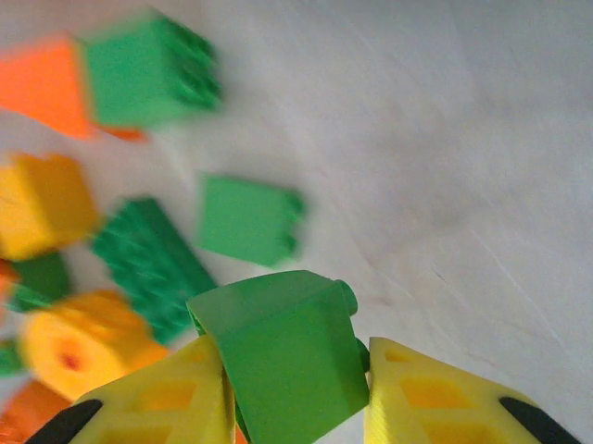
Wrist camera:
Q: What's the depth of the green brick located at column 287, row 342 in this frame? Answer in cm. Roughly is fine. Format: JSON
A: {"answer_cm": 8}
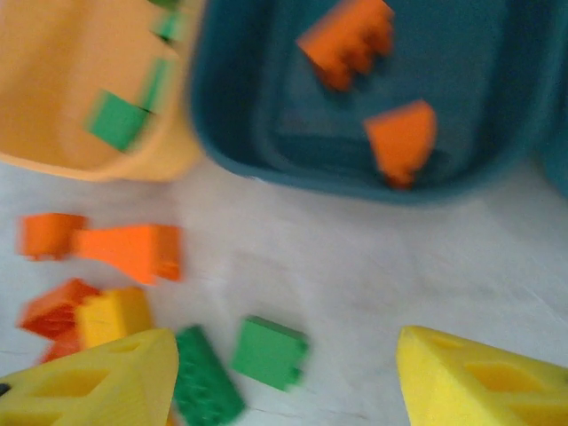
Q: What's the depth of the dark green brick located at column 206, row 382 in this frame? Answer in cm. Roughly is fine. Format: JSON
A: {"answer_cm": 21}
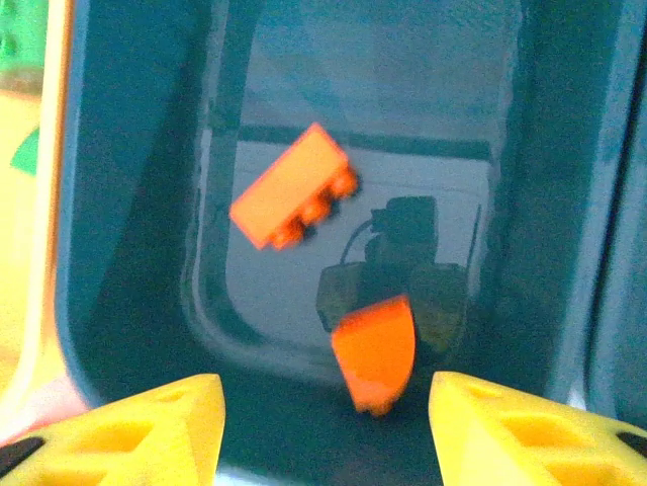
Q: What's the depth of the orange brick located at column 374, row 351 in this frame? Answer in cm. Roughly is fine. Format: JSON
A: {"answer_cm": 15}
